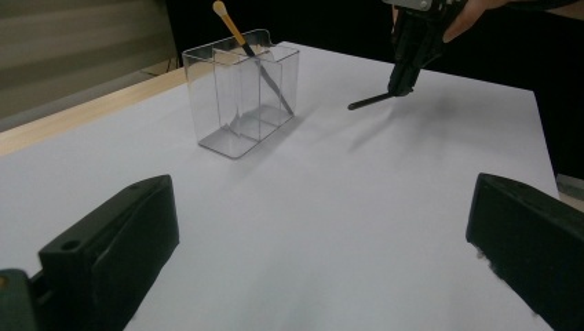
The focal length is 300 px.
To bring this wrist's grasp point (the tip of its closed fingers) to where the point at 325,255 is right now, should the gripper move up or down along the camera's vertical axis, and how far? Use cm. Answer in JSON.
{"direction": "down", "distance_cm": 6.0}

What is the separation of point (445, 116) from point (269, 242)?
33.0 centimetres

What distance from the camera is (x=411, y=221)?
0.843 feet

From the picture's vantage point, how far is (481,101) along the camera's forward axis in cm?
47.0

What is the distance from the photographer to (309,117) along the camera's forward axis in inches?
15.67

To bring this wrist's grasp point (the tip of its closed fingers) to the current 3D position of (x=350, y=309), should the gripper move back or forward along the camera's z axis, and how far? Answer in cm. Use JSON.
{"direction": "forward", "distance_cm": 7.9}

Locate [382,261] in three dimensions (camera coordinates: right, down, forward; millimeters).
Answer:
(67, 71, 223)

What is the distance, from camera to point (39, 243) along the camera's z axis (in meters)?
0.218

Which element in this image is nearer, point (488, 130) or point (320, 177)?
point (320, 177)

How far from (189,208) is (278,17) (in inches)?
42.72

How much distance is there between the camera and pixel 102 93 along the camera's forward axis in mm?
1499

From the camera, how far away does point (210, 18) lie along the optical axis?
1358mm

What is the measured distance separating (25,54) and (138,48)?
1.694 ft

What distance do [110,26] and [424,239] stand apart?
169.8cm

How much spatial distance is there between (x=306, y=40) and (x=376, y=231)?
1008 millimetres

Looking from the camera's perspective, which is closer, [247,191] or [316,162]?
[247,191]

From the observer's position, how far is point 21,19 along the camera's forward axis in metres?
1.121

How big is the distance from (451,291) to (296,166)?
0.567ft

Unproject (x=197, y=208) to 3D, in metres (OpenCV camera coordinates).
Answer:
(-0.081, 0.037, 0.255)

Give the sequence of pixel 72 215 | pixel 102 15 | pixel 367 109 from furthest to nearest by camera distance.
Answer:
pixel 102 15
pixel 367 109
pixel 72 215

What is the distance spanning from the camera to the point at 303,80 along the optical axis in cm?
50.3

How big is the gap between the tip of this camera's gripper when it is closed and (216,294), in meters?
0.126

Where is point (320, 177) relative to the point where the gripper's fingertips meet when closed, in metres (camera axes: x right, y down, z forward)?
(0.018, 0.004, 0.186)

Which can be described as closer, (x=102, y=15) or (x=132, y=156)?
(x=132, y=156)

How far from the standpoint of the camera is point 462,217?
26.4cm

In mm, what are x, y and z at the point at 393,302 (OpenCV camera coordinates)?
(67, 91, 197)

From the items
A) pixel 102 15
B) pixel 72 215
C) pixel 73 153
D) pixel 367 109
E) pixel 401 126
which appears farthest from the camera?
pixel 102 15
